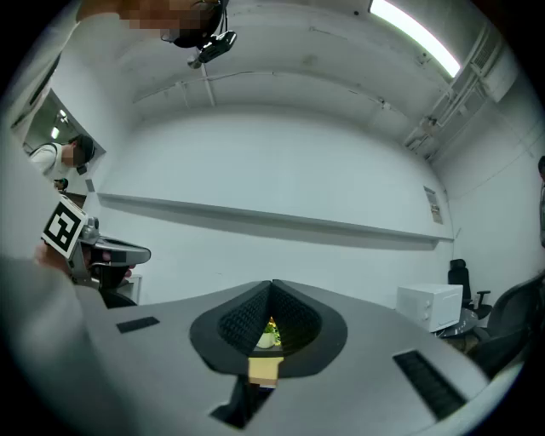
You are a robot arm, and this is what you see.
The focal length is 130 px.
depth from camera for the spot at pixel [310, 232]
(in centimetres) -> 106.2
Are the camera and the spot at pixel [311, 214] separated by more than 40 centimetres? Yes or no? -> yes
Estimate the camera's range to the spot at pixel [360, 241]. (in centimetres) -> 105.9
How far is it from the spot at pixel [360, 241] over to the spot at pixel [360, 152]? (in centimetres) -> 106.3
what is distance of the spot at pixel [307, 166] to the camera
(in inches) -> 44.2
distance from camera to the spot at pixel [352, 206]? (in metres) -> 0.999
